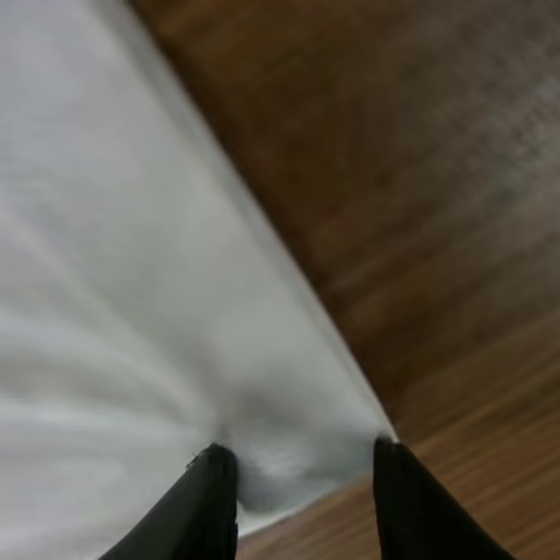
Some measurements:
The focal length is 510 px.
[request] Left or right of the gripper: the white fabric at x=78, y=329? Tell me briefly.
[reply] From what I can see, left.
